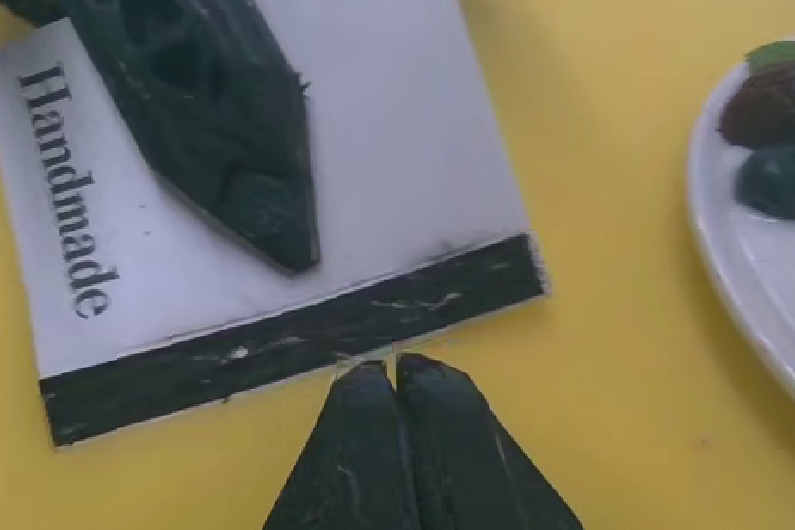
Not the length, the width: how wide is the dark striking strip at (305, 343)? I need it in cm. It's about 1.0 cm across.
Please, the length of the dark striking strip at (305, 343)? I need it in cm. Around 8.2 cm long.
